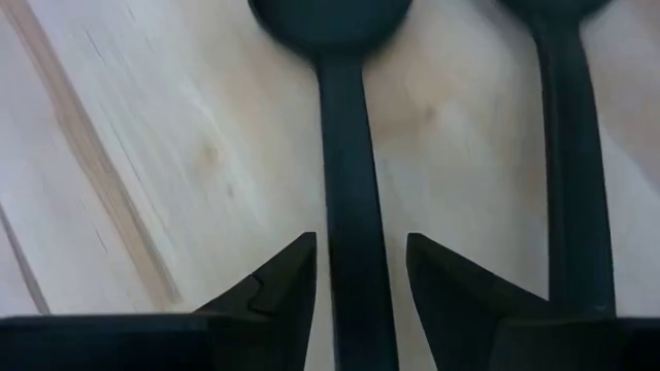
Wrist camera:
**From the camera's point of view, which is nearer: point column 374, row 324 or point column 133, row 79?**
Looks like point column 374, row 324.

**Any idea how far point column 134, row 294 is from point column 238, row 194?**
roughly 53 millimeters

**For this image, determine the depth of point column 579, row 31.**
131 millimeters or so.

**In this picture, how far from the camera is point column 502, row 232?**
Roughly 129 millimeters from the viewpoint.

**What's the distance from my viewpoint to point column 309, row 112?**
Maybe 138 millimeters.

